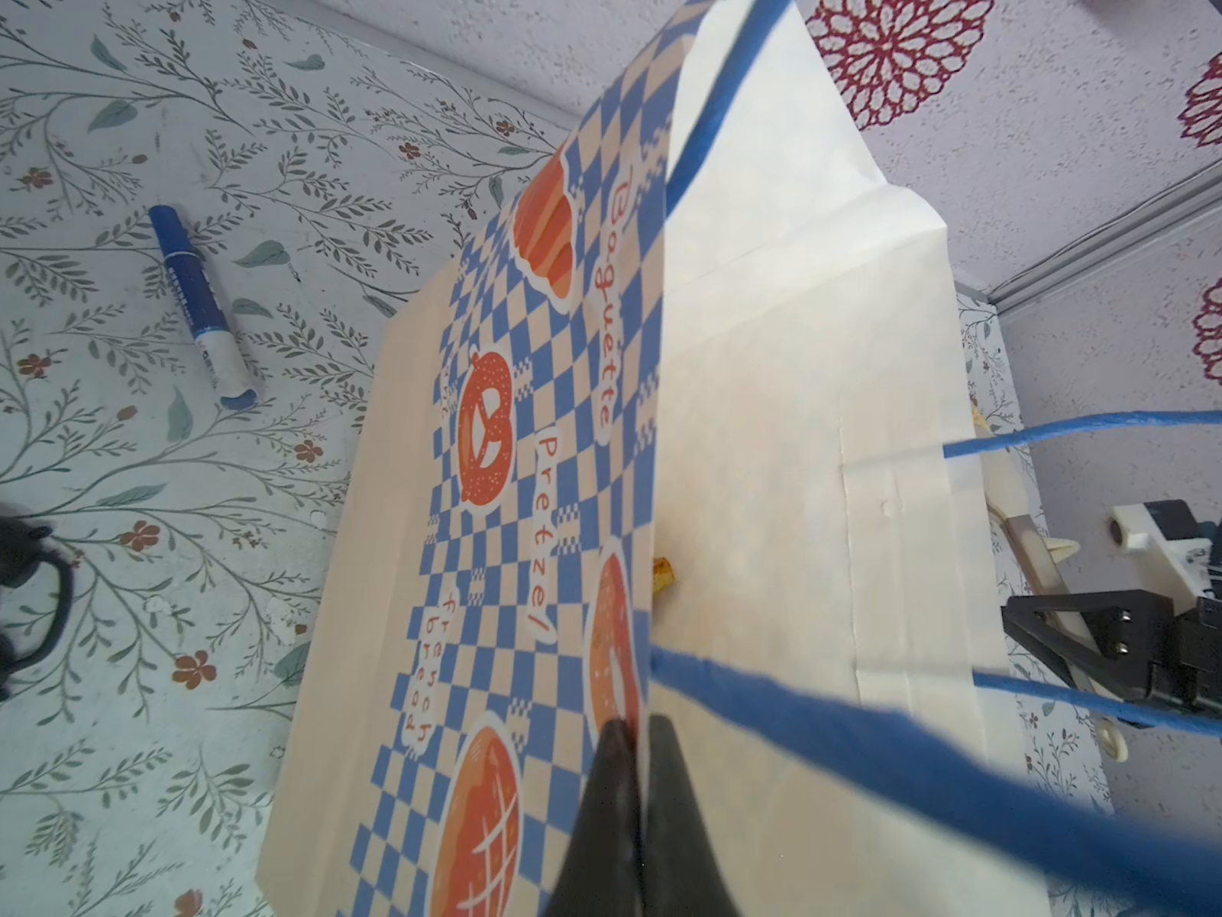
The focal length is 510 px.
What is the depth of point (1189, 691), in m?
0.307
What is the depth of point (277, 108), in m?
0.383
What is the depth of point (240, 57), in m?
0.381
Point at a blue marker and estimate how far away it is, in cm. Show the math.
Position in the image: (219, 351)
Edge pixels: (156, 206), (244, 409)
Size in pixels = √((244 - 156)² + (409 - 206)²) = 221 px
Real size ≈ 13.5 cm
Distance from the camera = focal length · real size / size in pixels = 510 · 13.5 / 221 = 31.2 cm
